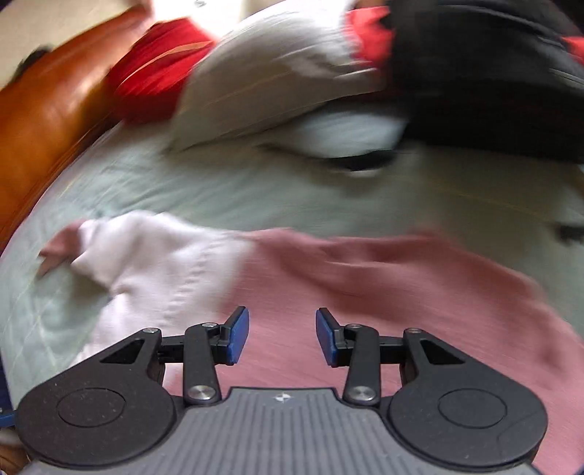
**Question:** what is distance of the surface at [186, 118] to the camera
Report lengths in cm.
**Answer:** Its depth is about 48.4 cm.

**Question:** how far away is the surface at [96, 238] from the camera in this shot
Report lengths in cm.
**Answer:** Close to 30.7 cm.

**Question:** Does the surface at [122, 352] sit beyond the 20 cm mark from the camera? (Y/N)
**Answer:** N

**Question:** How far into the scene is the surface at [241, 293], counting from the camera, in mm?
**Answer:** That's 237 mm.

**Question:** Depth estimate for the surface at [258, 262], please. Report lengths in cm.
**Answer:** Approximately 24.3 cm.

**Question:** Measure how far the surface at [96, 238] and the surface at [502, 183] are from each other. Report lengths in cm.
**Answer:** 52.9 cm or so.

